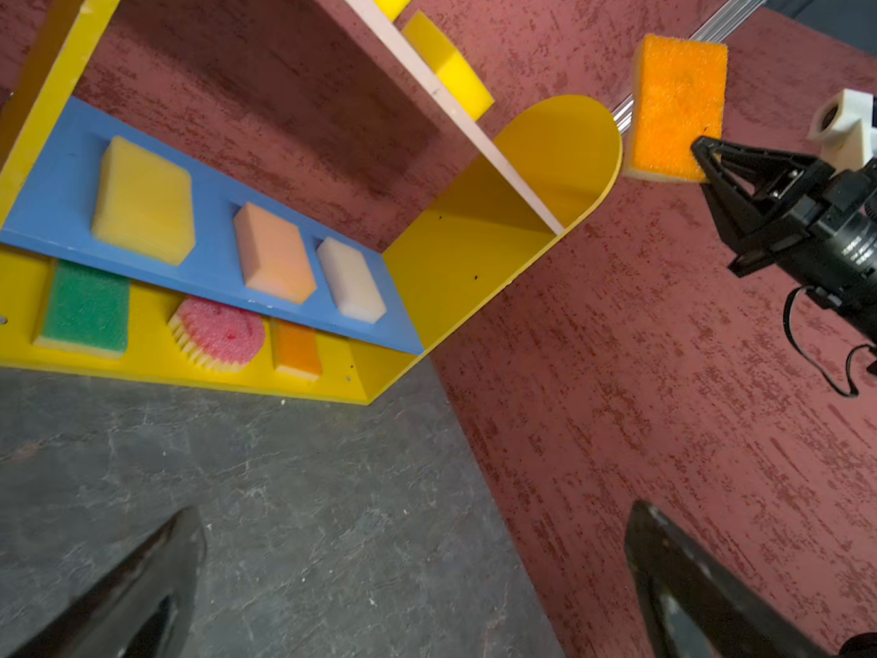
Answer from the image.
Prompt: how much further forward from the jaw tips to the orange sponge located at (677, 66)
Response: Moving straight along its axis, the tool tip reaches the level of the orange sponge located at (677, 66) after 0.323 metres.

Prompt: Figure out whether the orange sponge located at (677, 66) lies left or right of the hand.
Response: To reach the orange sponge located at (677, 66), the hand has to go right.

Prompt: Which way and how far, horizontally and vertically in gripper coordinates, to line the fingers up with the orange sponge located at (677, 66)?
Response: The sideways and vertical offset from the gripper's axis to the orange sponge located at (677, 66) is 0.221 metres right and 0.082 metres up.

